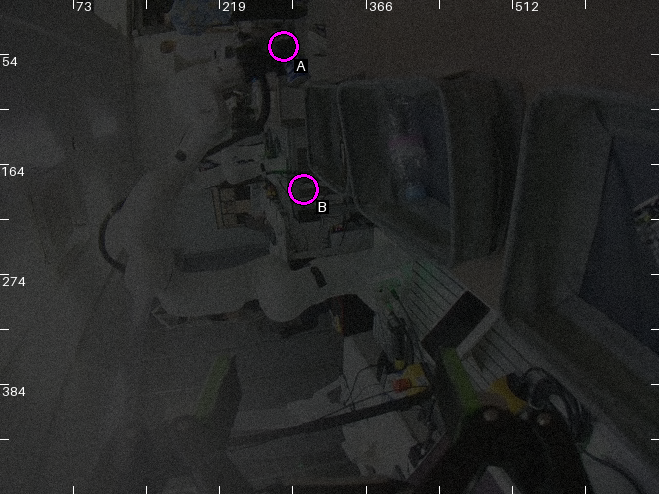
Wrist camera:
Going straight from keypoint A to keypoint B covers 1.63 m.
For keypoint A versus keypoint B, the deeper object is keypoint B.
